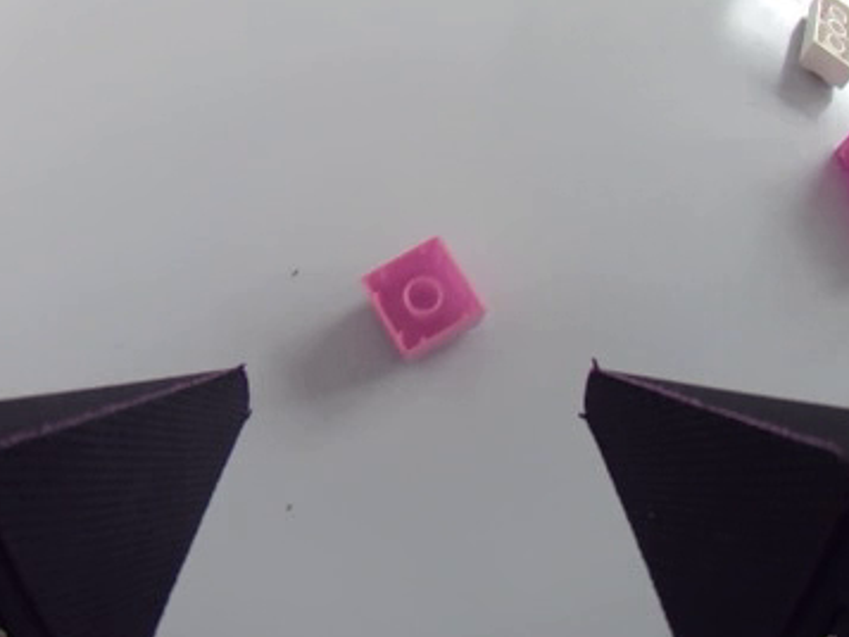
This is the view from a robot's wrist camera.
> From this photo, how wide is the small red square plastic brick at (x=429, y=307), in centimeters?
3.1 centimeters
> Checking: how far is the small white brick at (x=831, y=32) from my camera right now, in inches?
8.6 inches
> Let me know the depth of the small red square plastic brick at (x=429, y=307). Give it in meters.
0.181 meters
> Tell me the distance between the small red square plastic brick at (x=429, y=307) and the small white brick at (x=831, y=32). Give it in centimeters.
27.2 centimeters
